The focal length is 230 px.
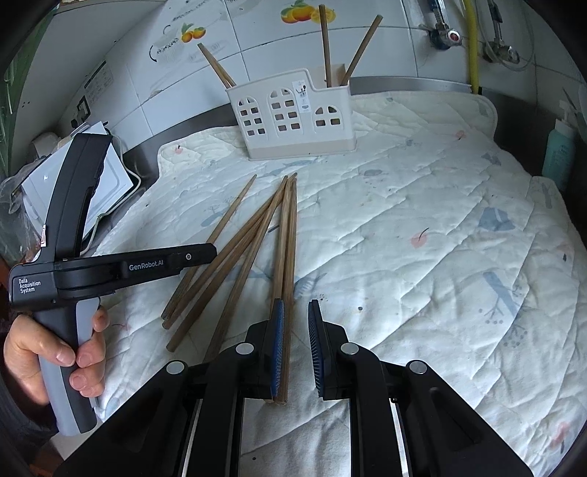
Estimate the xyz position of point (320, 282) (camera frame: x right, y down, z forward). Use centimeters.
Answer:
(2.0, 2.3, 16.0)

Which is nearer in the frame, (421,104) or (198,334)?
(198,334)

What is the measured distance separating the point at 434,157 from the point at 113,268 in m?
0.371

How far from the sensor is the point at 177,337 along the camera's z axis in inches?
5.93

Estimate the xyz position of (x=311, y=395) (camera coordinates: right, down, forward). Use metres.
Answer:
(0.010, 0.080, 0.106)

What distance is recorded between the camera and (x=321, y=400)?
4.05 inches

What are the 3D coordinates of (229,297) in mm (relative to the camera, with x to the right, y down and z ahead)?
(-48, 36, 164)

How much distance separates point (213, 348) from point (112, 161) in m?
0.632

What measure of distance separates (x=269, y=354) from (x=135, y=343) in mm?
161

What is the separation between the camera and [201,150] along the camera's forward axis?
0.459m

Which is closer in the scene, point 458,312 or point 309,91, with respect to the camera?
point 458,312

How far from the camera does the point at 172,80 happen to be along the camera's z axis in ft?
1.198

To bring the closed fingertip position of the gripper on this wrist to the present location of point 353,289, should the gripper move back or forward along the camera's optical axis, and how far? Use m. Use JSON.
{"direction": "forward", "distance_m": 0.020}

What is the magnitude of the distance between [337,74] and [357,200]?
0.228 m

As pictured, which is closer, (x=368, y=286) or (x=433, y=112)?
(x=368, y=286)

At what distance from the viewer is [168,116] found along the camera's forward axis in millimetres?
440

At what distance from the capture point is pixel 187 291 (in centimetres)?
18.4

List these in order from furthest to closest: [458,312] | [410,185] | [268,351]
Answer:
[410,185], [458,312], [268,351]

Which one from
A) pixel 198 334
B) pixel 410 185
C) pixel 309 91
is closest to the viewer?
pixel 198 334

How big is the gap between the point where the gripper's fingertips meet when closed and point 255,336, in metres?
0.046

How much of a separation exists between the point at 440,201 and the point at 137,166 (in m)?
0.772

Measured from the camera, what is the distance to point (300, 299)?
0.153 m

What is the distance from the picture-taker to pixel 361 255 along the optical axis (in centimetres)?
16.9

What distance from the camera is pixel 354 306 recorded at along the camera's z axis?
140 mm

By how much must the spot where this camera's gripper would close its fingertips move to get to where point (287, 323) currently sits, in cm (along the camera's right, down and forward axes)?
(-0.5, 1.1, 1.1)

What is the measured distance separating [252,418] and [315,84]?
41.3 cm

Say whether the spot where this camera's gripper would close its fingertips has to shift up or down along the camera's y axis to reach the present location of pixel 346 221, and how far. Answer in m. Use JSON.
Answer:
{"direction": "up", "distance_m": 0.062}
